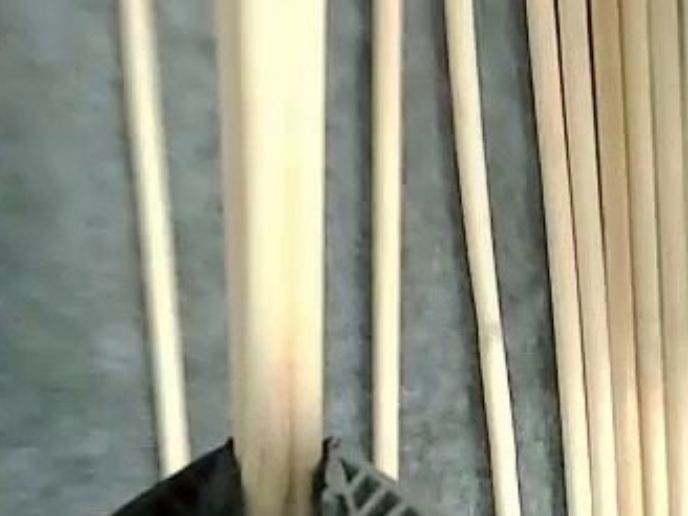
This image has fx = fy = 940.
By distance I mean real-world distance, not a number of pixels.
The vector from the point at 30,254 to the point at 462,437 has a length of 0.11 meters.
The picture puts the point at 141,223 at a depth of 0.22 meters.
The point at 49,464 appears at a camera distance of 0.24 meters.
